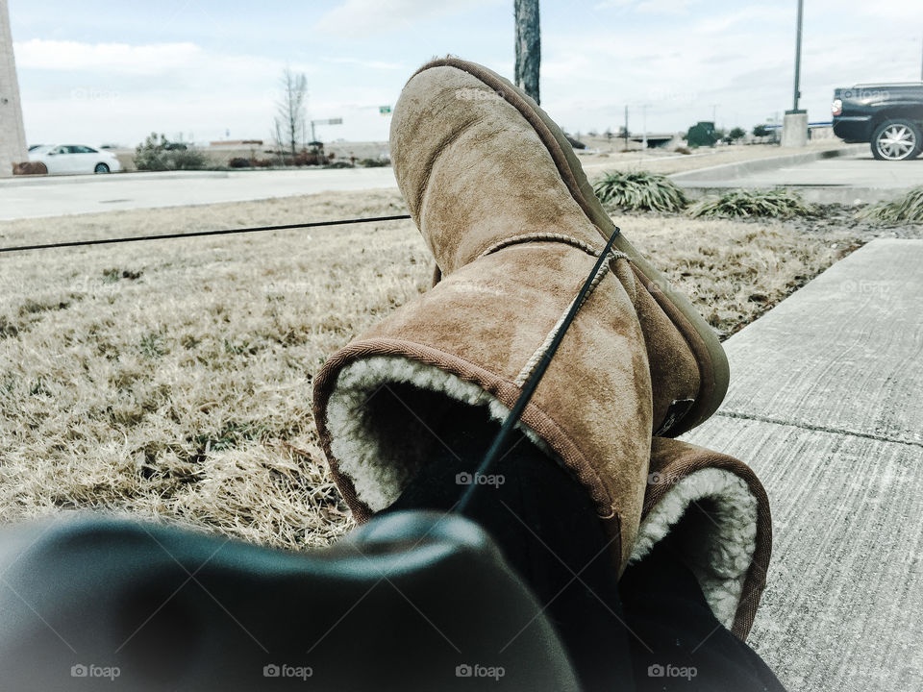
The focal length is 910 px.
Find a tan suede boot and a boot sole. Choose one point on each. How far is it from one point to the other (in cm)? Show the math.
Tan suede boot: pixel (536, 196), depth ~ 48.4 cm
Boot sole: pixel (605, 228), depth ~ 51.1 cm
Difference across the image ~ 4.3 cm
Depth difference = 51.1 - 48.4 = 2.7 cm
Straight-line distance = sqrt(difference across the image**2 + depth difference**2) = sqrt(4.3**2 + 2.7**2) = 5.1 cm
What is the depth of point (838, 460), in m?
0.571
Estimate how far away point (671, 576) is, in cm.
39.6
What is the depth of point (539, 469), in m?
0.327
